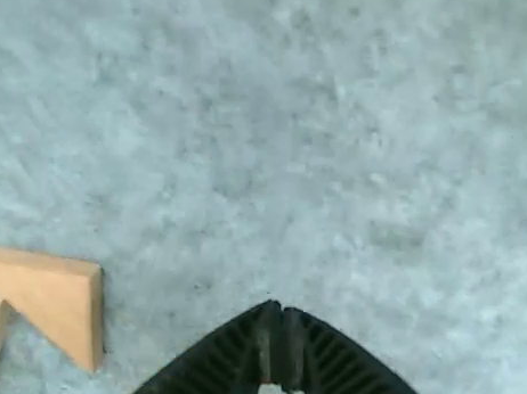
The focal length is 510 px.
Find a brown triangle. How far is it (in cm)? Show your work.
Position in the image: (42, 293)
Edges: (24, 315), (74, 259)
Size in pixels = √((74 - 24)² + (315 - 259)²) = 75 px
True size ≈ 2.0 cm
Depth = focal length · true size / size in pixels = 510 · 2.0 / 75 = 13.6 cm
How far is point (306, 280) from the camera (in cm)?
13.8
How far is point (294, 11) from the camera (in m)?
0.106
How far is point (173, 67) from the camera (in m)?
0.113
